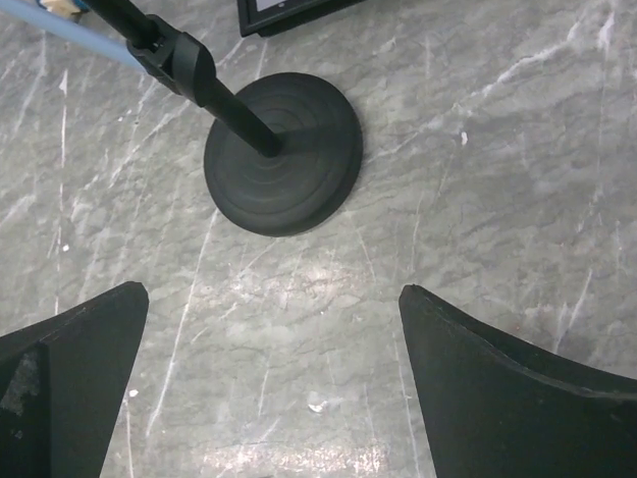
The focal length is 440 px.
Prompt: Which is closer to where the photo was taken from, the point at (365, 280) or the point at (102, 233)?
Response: The point at (365, 280).

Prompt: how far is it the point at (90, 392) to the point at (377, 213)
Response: 21 centimeters.

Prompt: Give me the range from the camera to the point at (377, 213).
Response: 28 centimeters.

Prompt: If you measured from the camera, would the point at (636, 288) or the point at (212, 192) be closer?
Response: The point at (636, 288).

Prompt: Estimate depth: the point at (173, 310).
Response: 32 centimeters.

